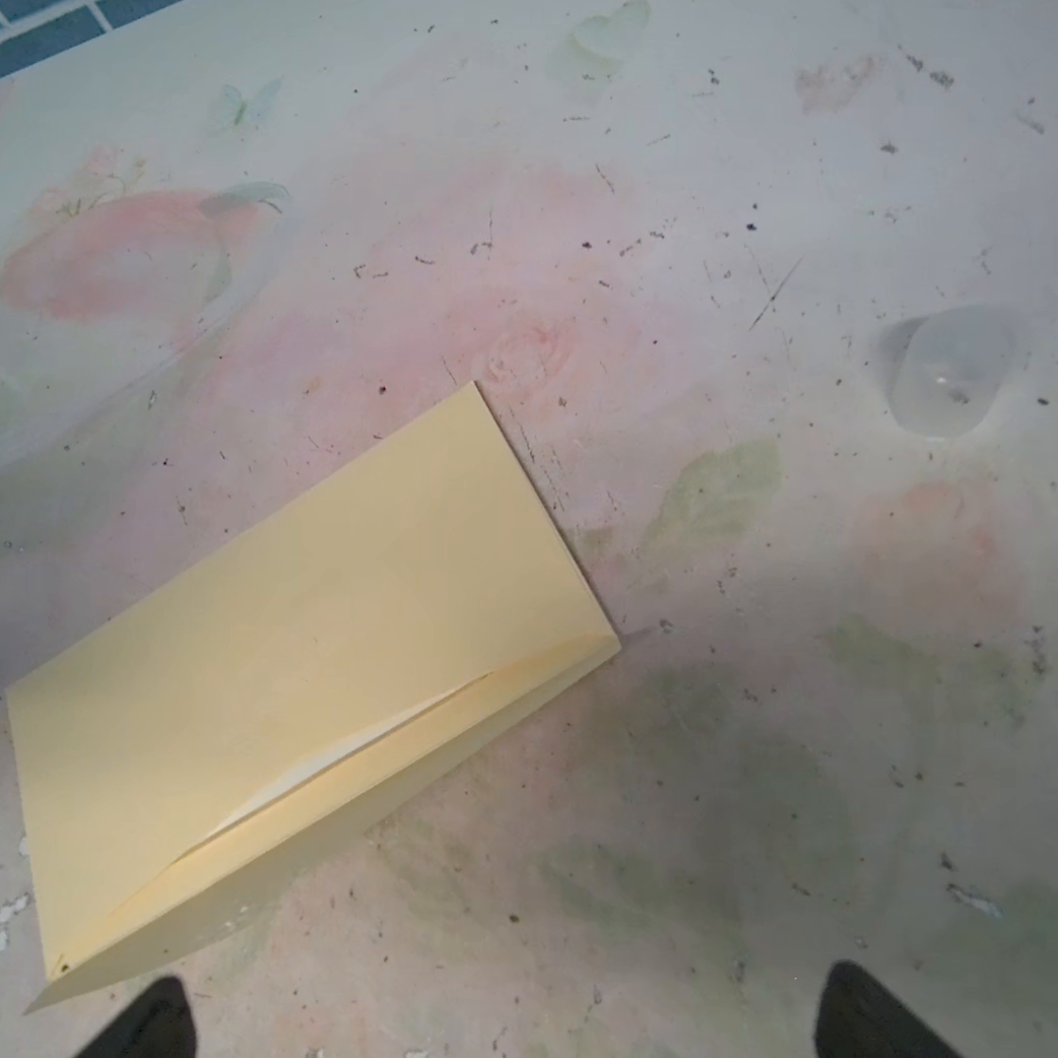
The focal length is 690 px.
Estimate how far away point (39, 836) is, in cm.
25.4
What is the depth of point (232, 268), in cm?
32.6
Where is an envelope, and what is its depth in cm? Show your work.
Pixel: (253, 714)
Opposite edges: (32, 867), (552, 523)
Span in the image = sqrt((552 - 32)^2 + (867 - 523)^2) = 623 px
True span: about 22.2 cm
Depth = focal length * true span / span in the image = 690 * 22.2 / 623 = 24.6 cm
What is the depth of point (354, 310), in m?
0.293
